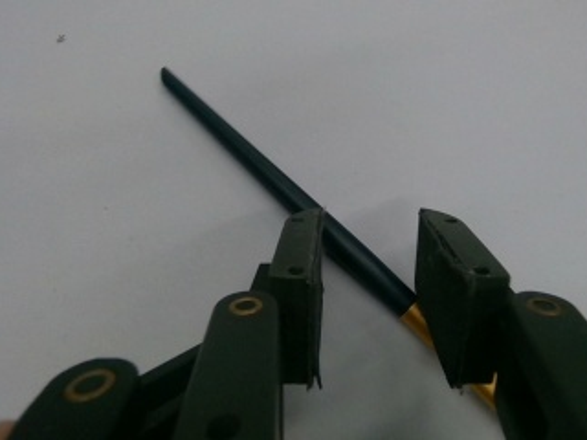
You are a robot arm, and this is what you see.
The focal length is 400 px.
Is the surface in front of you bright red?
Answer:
No, the surface is a plain whitish grey.
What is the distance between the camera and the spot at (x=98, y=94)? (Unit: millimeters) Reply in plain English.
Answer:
Maybe 140 mm.
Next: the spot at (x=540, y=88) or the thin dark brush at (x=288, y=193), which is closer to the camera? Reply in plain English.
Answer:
Closer: the thin dark brush at (x=288, y=193)
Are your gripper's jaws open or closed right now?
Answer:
They are open.
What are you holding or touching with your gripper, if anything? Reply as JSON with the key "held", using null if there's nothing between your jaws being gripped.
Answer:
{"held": null}
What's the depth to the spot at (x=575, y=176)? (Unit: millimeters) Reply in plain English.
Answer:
Maybe 127 mm.
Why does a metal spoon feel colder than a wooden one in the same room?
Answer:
Metal conducts heat away from your hand faster than wood does, so it feels colder even at the same temperature.
